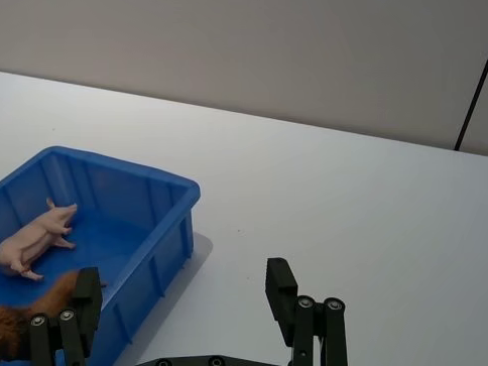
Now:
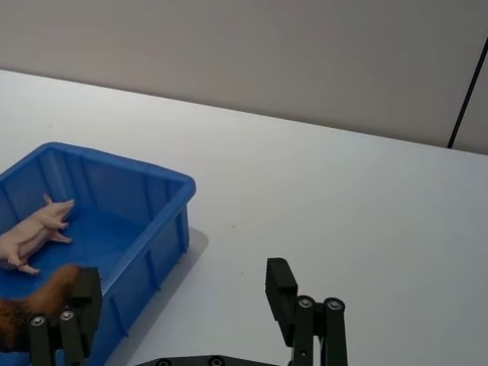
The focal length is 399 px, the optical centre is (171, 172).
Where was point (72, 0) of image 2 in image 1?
[73, 3]
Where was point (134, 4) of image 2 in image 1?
[136, 7]
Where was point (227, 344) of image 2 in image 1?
[232, 351]
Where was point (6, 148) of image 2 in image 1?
[8, 152]
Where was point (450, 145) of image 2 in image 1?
[456, 147]
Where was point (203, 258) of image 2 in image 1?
[207, 263]
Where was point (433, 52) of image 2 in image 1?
[438, 54]
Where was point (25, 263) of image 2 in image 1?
[28, 269]
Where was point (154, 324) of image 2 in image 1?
[159, 330]
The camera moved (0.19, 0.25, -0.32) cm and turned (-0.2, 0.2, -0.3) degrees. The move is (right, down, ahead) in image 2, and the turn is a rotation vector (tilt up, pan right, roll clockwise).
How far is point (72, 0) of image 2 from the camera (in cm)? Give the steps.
Same point in image 1: (73, 3)
Lens distortion: small
Without the rotation = (73, 3) rotated by (0.2, -0.2, 0.3) degrees = (72, 1)
Parallax in y = 1 - 0 = 1 px, too small to triangulate
Depth ≈ 61.8 cm
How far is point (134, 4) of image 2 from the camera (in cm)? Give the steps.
Same point in image 1: (136, 7)
Lens distortion: small
Without the rotation = (136, 7) rotated by (0.2, -0.2, 0.3) degrees = (135, 5)
Parallax in x = 135 - 134 = 1 px, too small to triangulate
Depth ≈ 56.6 cm
